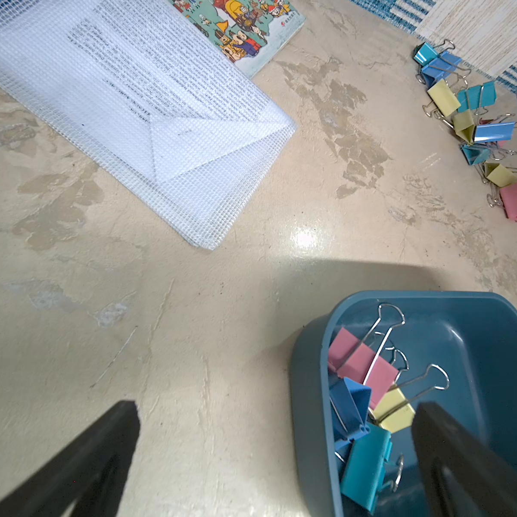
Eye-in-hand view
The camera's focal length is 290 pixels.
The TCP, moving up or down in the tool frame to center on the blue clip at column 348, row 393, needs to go 90 mm down.
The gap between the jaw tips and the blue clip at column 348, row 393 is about 128 mm.
